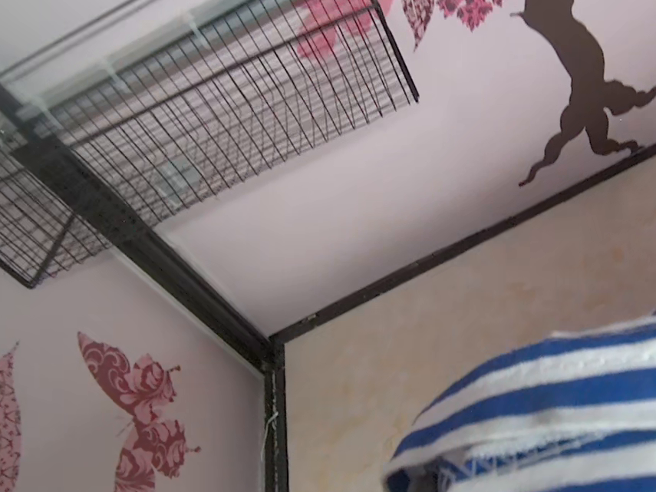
* **measured depth of the spot at x=443, y=169:** 27.3 inches
* **measured depth of the spot at x=274, y=377:** 31.0 inches
* **measured depth of the spot at x=66, y=295:** 22.9 inches
